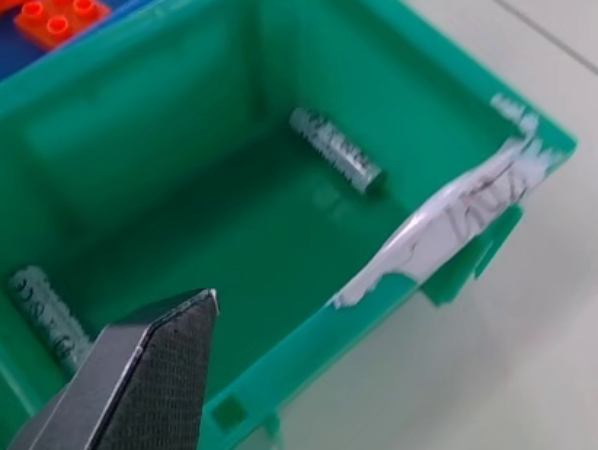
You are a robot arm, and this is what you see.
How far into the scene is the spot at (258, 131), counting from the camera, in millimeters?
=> about 256 millimeters
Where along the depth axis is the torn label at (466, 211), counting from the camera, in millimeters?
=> about 173 millimeters
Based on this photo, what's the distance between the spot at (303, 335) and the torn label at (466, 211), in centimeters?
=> about 6.4 centimeters
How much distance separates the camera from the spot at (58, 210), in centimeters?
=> about 20.9 centimeters
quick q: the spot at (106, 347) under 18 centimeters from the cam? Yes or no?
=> yes
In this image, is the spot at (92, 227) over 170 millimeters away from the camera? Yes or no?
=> yes
